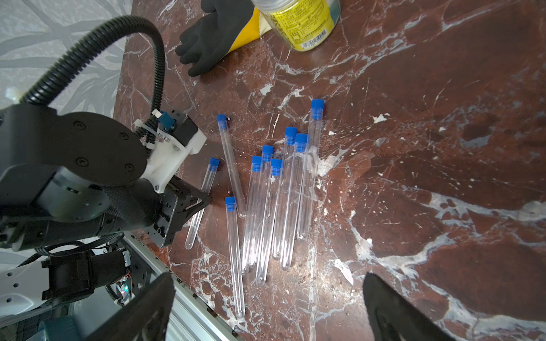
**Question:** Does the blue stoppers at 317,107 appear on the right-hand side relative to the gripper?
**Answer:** Yes

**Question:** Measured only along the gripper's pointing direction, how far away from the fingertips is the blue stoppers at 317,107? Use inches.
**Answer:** 7 in

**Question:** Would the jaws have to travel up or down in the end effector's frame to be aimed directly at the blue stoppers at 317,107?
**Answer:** Up

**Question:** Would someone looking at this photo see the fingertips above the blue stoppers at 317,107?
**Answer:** No

